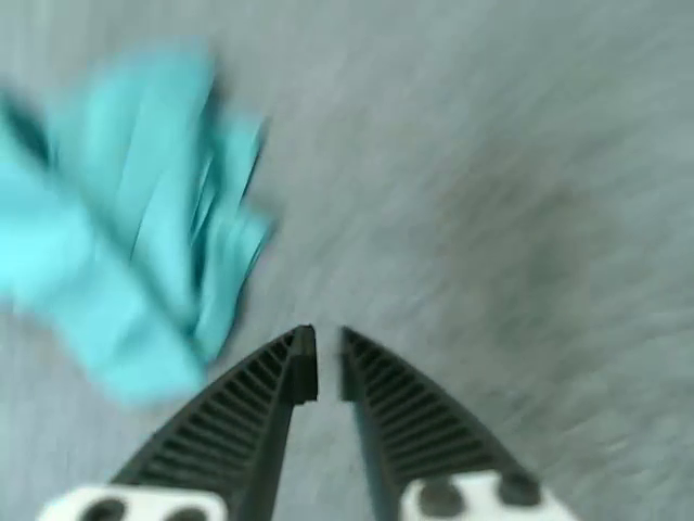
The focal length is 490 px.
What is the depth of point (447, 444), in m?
0.089
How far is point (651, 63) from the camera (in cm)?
29.8
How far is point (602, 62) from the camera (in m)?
0.297
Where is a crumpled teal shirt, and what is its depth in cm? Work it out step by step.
Pixel: (131, 262)
Edges: (135, 55), (135, 401)
Apparent size = 401 - 55 = 346 px
Actual size ≈ 19.9 cm
Distance from the camera = focal length · actual size / apparent size = 490 · 19.9 / 346 = 28.2 cm
